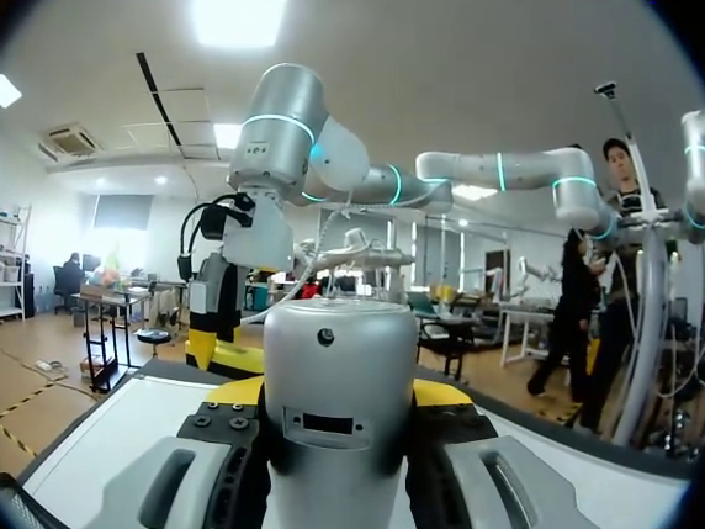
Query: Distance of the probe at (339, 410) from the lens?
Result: 0.2 feet
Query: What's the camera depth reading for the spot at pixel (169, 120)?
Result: 6.8 feet
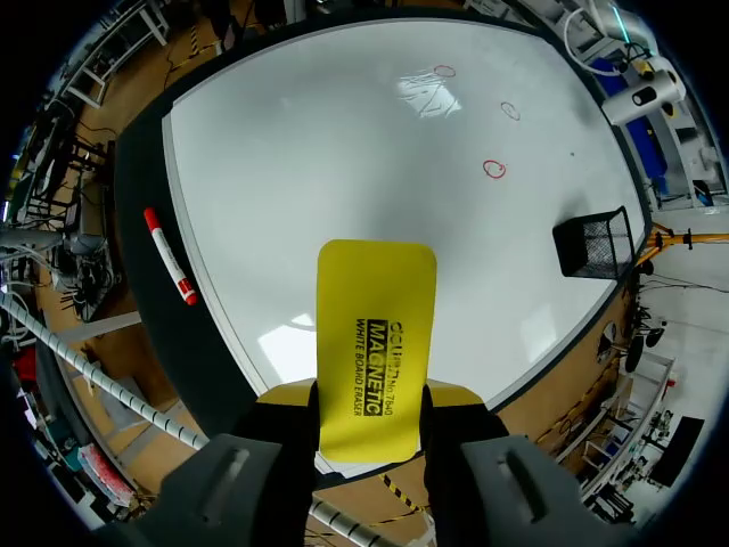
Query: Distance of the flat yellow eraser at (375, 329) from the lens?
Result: 0.3 feet
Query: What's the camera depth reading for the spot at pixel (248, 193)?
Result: 0.7 feet
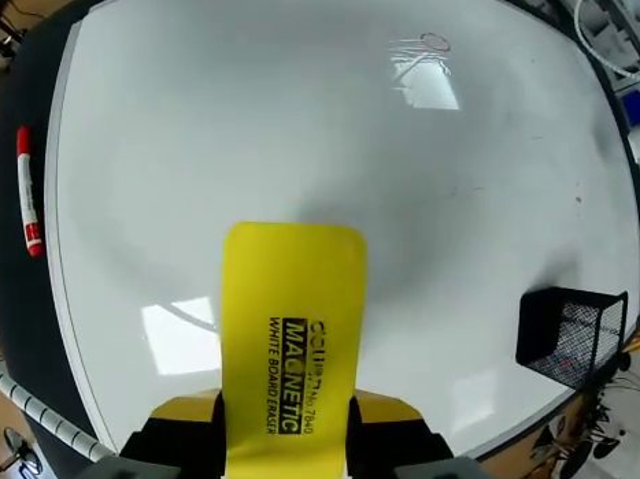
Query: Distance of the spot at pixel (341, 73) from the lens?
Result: 0.7 feet
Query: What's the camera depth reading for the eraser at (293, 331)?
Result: 0.3 feet
